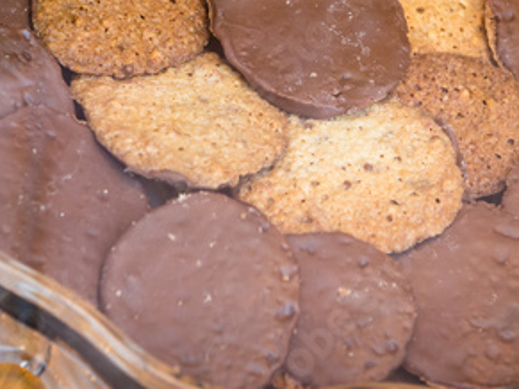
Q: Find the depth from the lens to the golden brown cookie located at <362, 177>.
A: 41.5 cm
